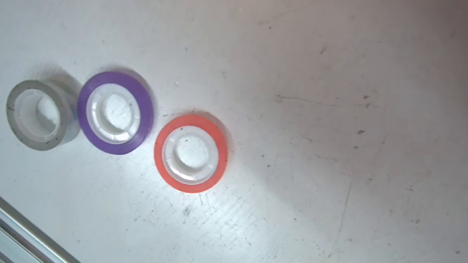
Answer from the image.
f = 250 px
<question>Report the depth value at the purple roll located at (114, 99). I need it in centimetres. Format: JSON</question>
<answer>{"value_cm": 18}</answer>
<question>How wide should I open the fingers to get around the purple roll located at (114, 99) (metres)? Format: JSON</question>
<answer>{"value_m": 0.06}</answer>
